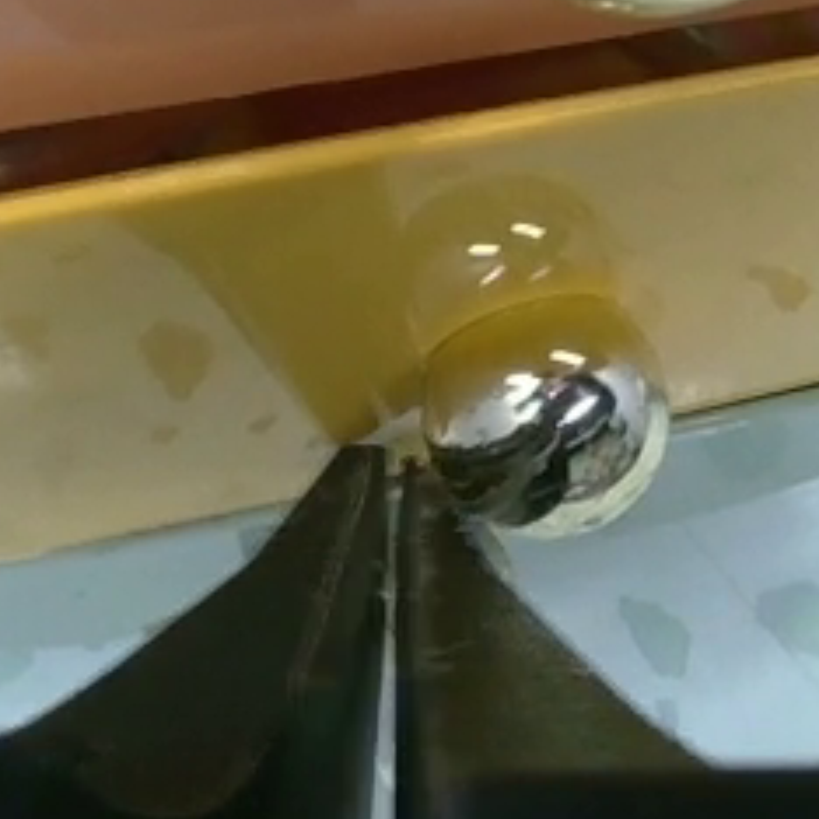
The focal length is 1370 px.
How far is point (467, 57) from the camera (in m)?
0.09
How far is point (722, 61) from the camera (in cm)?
10.0
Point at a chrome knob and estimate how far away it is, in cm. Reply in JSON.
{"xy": [544, 400], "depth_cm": 12.0}
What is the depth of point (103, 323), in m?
0.10
